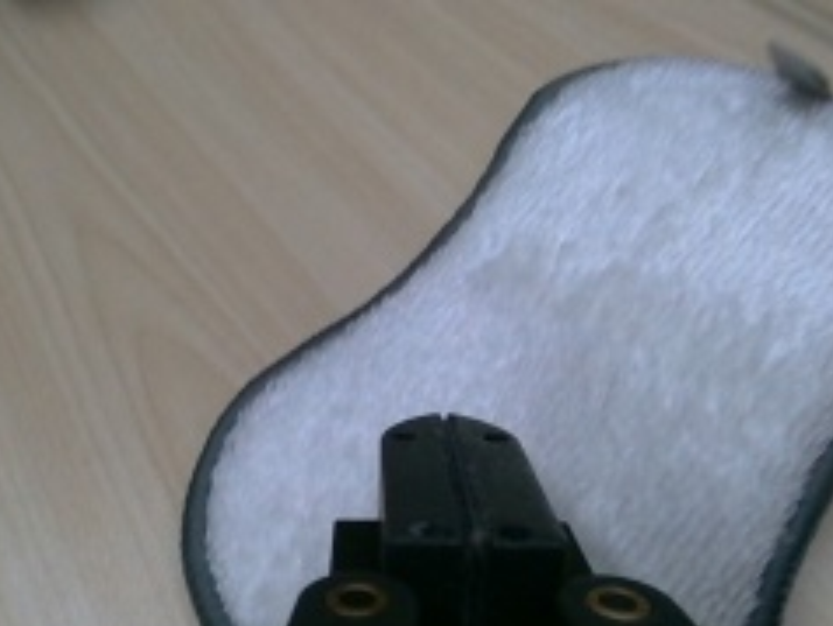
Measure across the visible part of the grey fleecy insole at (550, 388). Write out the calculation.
Real span ~ 9.3 cm
Endpoints: (390, 288), (802, 547)
Apparent span = sqrt((802 - 390)**2 + (547 - 288)**2) = 487 px
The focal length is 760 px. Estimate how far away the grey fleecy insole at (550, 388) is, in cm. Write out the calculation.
Distance = focal length * real span / apparent span = 760 * 9.3 / 487 = 14.5 cm
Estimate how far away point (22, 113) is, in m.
0.218
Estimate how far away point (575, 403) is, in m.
0.144
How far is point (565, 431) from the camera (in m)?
0.142
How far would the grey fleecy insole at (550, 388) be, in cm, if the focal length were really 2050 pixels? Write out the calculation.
Distance = focal length * real span / apparent span = 2050 * 9.3 / 487 = 39.1 cm
